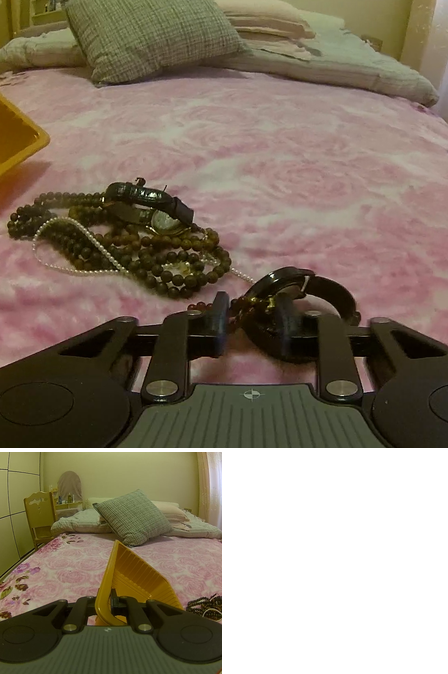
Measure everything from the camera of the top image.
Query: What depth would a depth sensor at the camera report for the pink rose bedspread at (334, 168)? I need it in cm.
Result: About 38.0cm.
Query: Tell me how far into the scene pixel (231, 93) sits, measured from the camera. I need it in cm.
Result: Pixel (231, 93) sits about 62.1cm away.
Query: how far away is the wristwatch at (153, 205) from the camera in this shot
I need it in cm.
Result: Roughly 22.9cm.
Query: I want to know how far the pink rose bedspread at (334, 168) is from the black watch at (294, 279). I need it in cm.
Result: Estimated: 27.7cm.
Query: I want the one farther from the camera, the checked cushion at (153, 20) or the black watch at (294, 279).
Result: The checked cushion is the more distant one.
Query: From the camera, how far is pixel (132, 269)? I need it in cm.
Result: Maybe 19.8cm.
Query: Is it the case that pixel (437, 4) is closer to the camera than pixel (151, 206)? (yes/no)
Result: no
